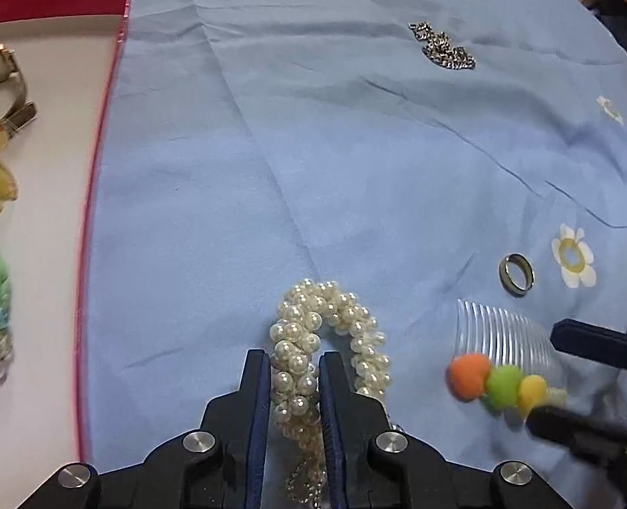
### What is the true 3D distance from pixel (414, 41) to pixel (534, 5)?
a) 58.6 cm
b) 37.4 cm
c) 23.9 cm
b

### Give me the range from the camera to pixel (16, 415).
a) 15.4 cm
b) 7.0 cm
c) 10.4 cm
c

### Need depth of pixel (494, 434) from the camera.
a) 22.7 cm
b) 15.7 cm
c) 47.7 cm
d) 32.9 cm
b

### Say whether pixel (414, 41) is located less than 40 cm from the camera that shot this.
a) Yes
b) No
a

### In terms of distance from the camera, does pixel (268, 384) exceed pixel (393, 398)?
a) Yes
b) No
b

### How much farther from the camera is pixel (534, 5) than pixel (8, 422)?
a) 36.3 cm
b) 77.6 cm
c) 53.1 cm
a

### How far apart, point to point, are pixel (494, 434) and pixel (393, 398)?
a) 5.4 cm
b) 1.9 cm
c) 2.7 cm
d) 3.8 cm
a

